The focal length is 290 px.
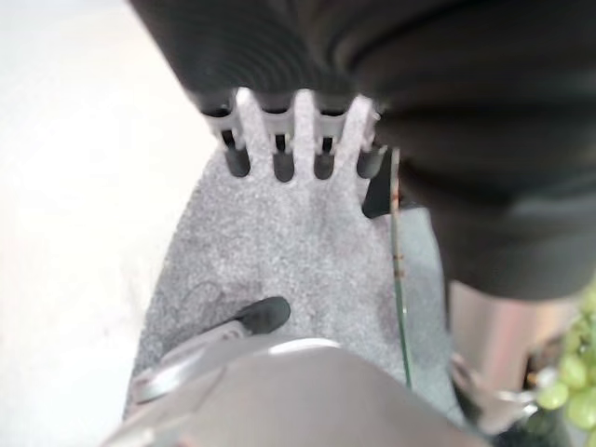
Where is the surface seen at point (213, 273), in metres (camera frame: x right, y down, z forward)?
(-0.205, 0.075, 0.639)

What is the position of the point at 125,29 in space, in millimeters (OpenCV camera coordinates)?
(-471, -548, 742)

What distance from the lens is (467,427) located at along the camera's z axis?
0.118m

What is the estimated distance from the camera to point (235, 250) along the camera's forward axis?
656mm

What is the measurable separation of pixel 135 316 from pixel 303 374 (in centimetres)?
58.7

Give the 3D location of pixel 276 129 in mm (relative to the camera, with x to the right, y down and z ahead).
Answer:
(-13, -49, 127)

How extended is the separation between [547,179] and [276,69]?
0.067 meters

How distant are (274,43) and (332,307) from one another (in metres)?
0.630

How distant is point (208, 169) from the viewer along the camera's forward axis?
69.2cm

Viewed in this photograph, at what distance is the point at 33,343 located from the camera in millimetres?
579

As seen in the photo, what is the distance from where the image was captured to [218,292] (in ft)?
2.067

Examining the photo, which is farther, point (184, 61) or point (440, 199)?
point (184, 61)

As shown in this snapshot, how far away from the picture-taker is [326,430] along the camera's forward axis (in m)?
0.127

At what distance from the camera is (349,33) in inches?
1.95

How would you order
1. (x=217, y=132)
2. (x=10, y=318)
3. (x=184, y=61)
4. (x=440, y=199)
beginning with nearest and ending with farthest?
(x=440, y=199)
(x=184, y=61)
(x=217, y=132)
(x=10, y=318)

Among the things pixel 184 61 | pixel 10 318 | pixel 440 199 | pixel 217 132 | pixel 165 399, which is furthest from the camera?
pixel 10 318

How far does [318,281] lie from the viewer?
2.203ft

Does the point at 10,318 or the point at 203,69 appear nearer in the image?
the point at 203,69

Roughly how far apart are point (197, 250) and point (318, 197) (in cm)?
31.3

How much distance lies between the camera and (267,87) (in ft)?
0.284

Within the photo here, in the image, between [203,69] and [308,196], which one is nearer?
[203,69]

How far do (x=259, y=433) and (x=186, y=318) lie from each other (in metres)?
0.540

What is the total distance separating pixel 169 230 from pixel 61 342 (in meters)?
0.309
